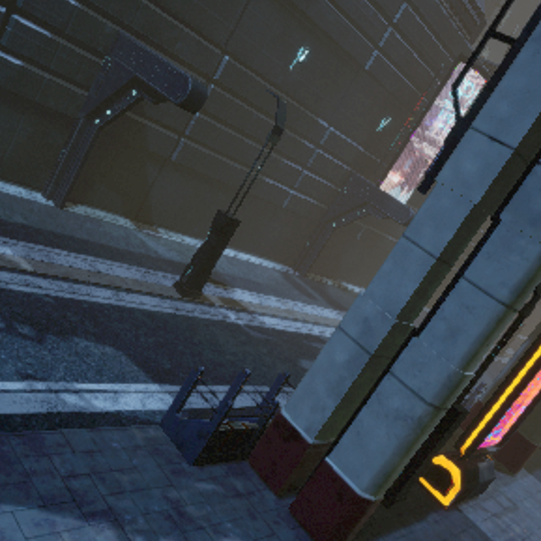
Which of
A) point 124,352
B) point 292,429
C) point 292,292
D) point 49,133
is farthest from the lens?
point 292,292

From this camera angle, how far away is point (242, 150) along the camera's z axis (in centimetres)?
2116

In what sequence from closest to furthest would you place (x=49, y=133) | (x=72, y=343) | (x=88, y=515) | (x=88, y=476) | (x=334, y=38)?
(x=88, y=515) < (x=88, y=476) < (x=72, y=343) < (x=49, y=133) < (x=334, y=38)

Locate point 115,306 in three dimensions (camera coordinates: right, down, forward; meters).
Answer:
(-3.40, 0.83, 13.26)

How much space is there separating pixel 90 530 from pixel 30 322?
185 inches

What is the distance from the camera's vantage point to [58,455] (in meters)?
8.03

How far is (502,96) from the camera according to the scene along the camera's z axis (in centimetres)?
860

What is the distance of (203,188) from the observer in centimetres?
2123

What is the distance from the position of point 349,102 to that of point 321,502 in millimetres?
17708

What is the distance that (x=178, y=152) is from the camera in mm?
19499

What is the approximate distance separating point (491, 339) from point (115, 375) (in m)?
6.39

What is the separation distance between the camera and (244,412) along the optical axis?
39.4ft

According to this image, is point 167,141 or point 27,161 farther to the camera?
point 167,141

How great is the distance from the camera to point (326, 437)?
9796 millimetres

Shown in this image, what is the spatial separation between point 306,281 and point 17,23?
48.8 ft

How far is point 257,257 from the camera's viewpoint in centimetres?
2494

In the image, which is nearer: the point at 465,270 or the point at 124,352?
the point at 465,270

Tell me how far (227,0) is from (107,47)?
399 cm

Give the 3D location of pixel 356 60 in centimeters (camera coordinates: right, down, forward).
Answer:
(317, -754, 2232)

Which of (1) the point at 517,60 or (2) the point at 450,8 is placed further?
(2) the point at 450,8

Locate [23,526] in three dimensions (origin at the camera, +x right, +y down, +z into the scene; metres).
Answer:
(-2.79, 2.92, 6.67)

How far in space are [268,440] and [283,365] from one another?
5.54 meters

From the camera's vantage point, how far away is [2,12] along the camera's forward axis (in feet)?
47.0
